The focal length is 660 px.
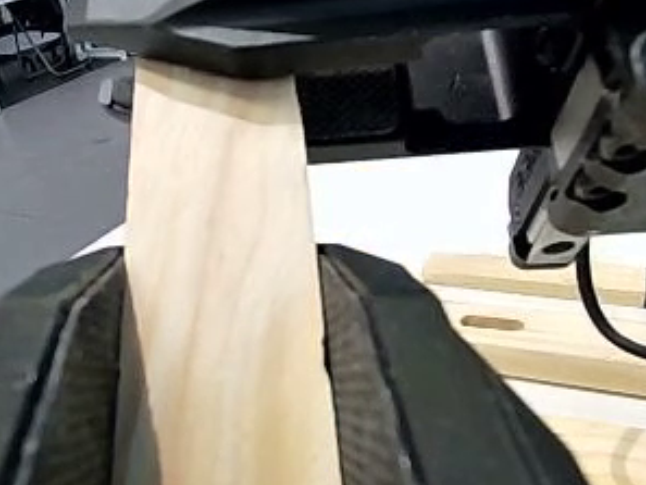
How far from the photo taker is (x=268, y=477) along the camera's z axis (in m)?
0.08

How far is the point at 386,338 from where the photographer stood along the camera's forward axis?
0.231ft

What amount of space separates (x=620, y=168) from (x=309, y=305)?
52mm

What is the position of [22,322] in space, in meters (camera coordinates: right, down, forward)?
(-0.033, 0.009, 0.070)

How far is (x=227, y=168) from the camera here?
0.10m

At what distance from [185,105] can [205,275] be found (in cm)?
2.8

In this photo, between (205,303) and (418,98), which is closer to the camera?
(205,303)

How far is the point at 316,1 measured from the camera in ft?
0.33

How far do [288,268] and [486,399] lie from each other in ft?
0.12

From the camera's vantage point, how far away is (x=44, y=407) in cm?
6.0

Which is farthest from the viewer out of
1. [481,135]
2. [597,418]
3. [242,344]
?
[597,418]

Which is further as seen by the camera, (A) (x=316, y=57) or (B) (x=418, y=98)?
(B) (x=418, y=98)

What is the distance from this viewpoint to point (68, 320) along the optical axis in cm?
7.1

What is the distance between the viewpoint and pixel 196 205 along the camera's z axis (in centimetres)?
9.6

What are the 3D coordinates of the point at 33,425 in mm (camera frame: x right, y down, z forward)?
(-27, 17, 59)

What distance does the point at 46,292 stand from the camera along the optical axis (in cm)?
7.6

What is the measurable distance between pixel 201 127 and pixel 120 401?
42mm
